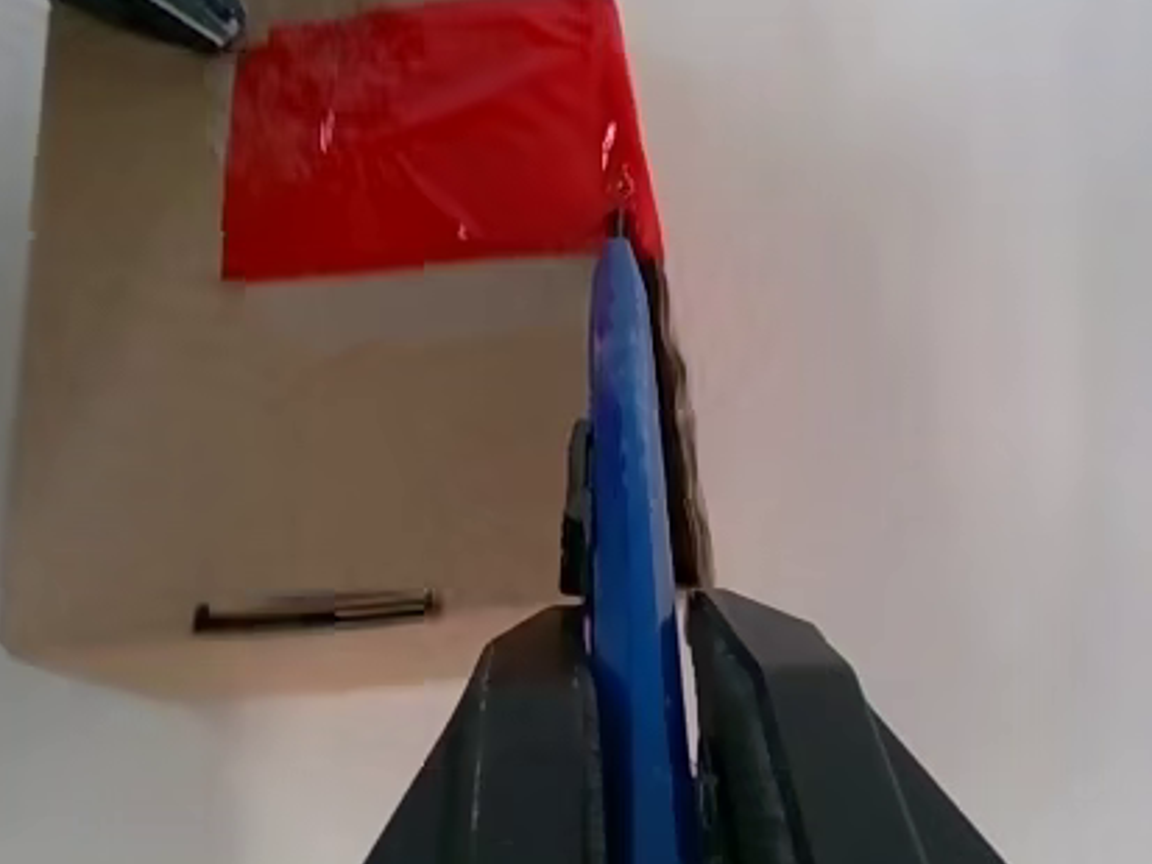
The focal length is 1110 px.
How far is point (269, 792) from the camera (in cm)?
19.8
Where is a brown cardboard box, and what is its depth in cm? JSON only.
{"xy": [319, 444], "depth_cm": 14.3}
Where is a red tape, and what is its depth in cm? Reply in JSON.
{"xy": [450, 126], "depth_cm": 15.5}
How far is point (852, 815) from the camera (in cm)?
6.4
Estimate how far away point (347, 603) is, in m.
0.14
